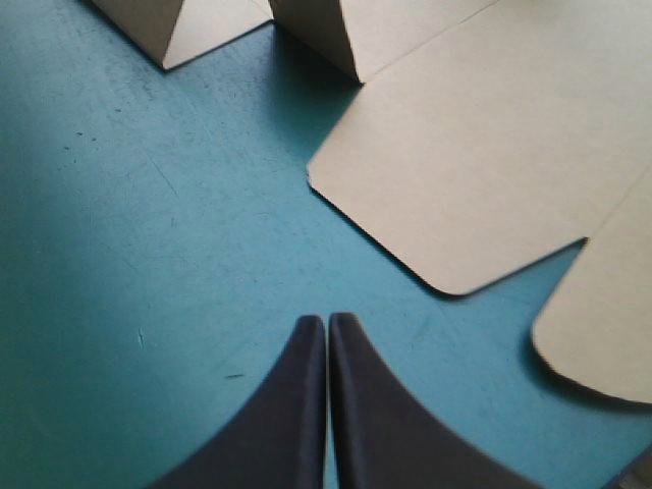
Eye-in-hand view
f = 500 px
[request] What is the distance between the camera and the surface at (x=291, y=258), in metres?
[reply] 0.270
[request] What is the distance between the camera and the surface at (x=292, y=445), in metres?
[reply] 0.067
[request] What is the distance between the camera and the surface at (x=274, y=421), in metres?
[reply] 0.074
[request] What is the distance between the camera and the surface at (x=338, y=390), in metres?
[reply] 0.089
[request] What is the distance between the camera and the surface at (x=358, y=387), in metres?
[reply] 0.084
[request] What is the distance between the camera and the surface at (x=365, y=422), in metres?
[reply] 0.073
